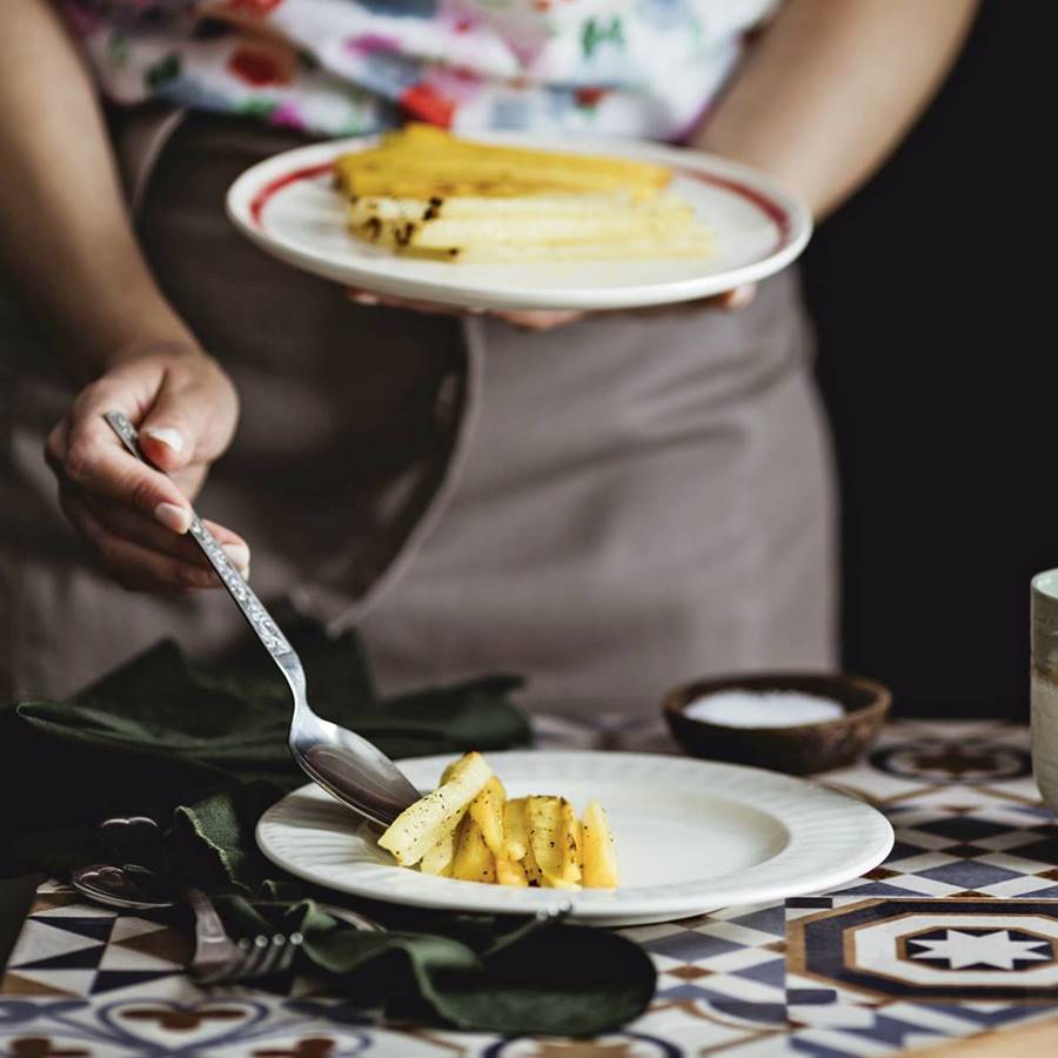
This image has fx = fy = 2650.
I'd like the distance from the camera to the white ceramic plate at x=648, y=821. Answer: 104.4 cm
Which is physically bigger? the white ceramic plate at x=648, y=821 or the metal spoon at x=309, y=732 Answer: the white ceramic plate
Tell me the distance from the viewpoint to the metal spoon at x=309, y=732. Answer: 104.0 cm
